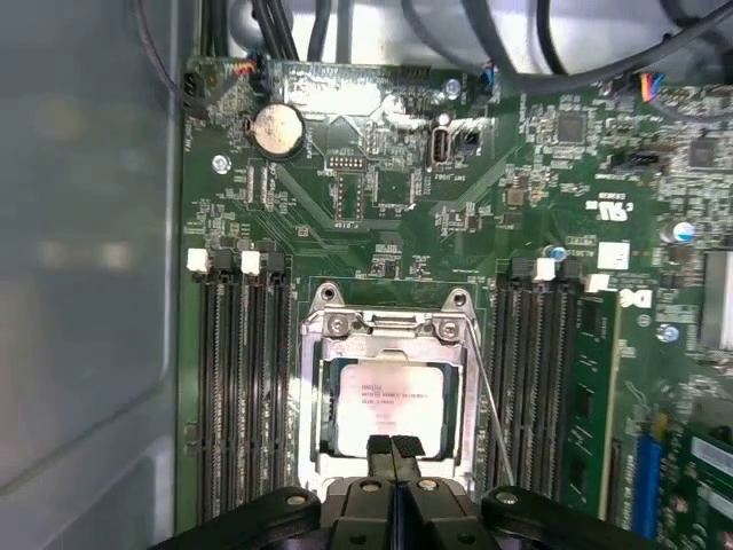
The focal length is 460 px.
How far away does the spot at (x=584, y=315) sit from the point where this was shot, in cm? 18.5 centimetres
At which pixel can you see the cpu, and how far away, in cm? (x=386, y=399), 19.0 centimetres
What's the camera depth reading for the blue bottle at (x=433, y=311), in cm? There isn't a blue bottle in this view.
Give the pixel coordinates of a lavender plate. I'd need a view that shows the lavender plate, and this one doesn't.
